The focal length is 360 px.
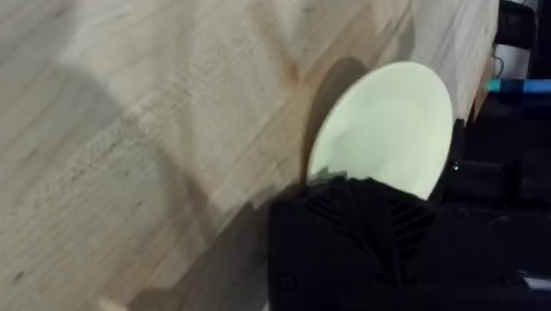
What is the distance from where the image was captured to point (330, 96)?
20.5 cm

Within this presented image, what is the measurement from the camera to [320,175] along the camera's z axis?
7.58 inches

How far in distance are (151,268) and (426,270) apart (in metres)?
0.10

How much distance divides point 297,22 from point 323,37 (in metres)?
0.03

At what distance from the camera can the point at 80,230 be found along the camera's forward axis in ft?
0.32

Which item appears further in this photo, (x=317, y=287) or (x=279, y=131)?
(x=279, y=131)

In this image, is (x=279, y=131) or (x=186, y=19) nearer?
(x=186, y=19)

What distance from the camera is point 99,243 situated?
0.10m

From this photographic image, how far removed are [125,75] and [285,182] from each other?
0.319 ft

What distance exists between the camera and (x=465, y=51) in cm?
53.7

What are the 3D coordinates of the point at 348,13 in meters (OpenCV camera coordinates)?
(0.041, -0.081, 0.211)

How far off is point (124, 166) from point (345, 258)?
0.08 metres

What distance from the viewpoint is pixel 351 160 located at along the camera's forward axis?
7.70 inches

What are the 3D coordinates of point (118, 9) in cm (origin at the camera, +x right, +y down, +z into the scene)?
(-4.2, -3.9, 9.7)

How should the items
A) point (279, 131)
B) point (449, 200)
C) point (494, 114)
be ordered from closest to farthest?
point (279, 131), point (449, 200), point (494, 114)

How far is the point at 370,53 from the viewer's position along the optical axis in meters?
0.24

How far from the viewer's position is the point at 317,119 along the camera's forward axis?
0.579 feet

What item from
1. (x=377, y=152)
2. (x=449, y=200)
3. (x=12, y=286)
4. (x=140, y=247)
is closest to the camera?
(x=12, y=286)

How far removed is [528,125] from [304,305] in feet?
7.34

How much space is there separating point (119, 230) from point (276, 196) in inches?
3.24

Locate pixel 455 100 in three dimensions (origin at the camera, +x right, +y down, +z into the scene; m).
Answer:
(0.251, -0.076, 0.521)

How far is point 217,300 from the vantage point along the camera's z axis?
0.15m

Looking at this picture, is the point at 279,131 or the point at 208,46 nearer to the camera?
the point at 208,46
